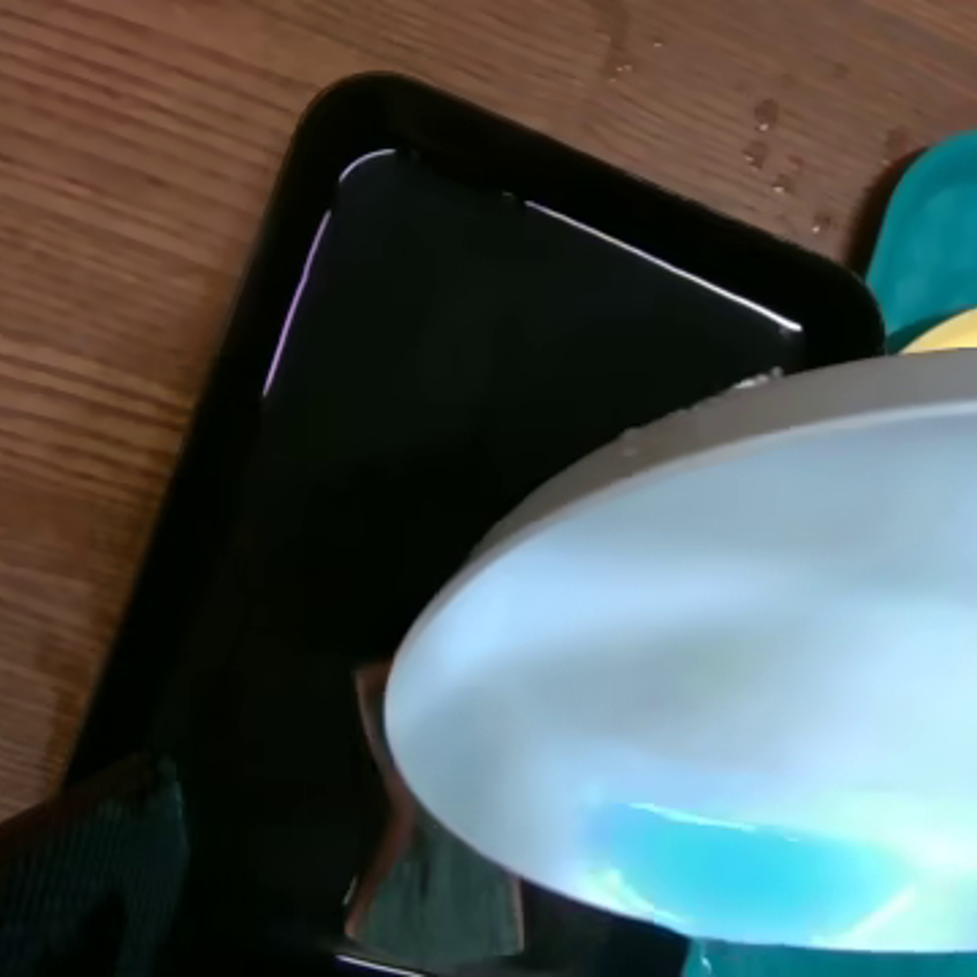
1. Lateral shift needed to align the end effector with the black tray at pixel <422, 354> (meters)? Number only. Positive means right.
-0.062
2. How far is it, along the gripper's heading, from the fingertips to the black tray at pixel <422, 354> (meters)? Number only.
0.203
